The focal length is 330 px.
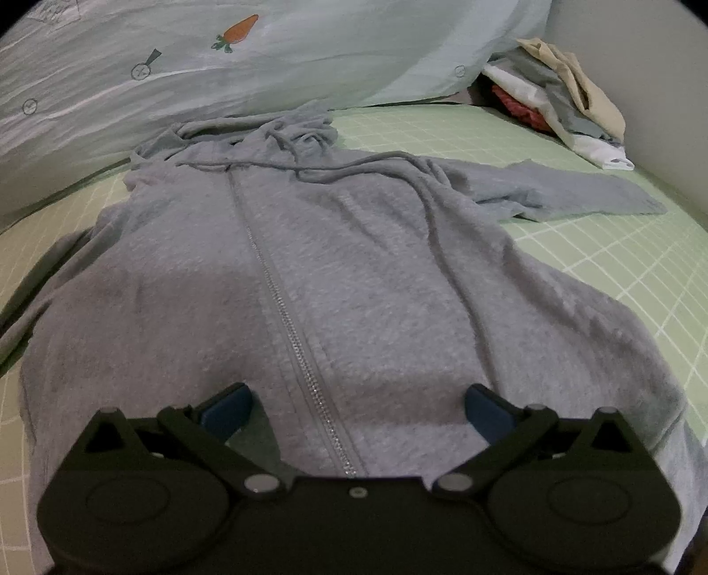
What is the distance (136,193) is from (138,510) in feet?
1.040

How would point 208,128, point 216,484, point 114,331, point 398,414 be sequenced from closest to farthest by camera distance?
point 216,484
point 398,414
point 114,331
point 208,128

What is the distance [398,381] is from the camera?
5.81 inches

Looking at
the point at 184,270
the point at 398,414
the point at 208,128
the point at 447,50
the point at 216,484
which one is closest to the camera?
the point at 216,484

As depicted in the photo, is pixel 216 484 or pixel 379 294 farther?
pixel 379 294

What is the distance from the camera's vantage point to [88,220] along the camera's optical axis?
0.275 meters

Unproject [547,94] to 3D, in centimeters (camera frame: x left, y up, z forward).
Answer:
(-35.2, 40.2, 45.6)

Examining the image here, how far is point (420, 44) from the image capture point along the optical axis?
44.5 centimetres

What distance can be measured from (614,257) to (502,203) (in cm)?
12.5

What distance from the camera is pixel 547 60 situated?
0.420 m

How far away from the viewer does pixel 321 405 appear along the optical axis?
138mm

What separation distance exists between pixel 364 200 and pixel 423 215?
4.7 centimetres

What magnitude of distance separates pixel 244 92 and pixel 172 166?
0.574 ft

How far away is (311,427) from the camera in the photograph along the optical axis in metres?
0.131

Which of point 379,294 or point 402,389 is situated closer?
point 402,389

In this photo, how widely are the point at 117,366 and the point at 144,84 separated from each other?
1.241 ft

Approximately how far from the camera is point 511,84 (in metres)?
0.509

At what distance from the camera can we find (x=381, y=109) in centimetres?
52.4

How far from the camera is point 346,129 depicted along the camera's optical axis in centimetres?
43.1

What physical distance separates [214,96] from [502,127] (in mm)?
482

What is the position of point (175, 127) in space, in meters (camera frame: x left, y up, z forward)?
(0.250, 0.246, 0.354)

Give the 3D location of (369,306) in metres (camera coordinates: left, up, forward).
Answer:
(-0.005, 0.001, 0.182)
